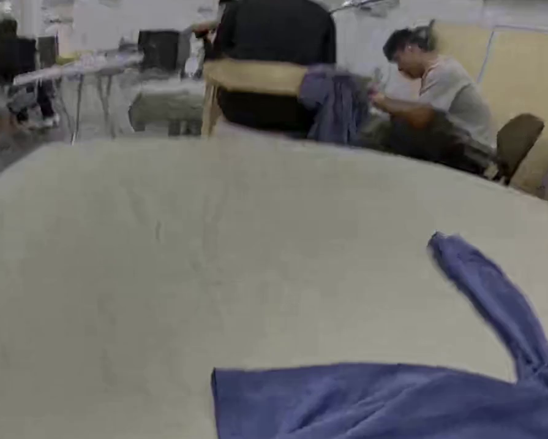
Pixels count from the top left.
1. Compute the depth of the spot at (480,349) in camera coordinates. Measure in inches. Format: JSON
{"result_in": 15.3}
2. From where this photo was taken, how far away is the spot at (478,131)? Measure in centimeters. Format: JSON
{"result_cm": 149.3}
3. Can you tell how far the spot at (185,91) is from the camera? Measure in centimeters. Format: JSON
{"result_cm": 192.8}
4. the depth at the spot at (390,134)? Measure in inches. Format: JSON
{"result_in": 64.1}
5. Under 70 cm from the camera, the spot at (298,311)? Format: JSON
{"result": true}
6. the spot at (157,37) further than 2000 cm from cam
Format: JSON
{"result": false}
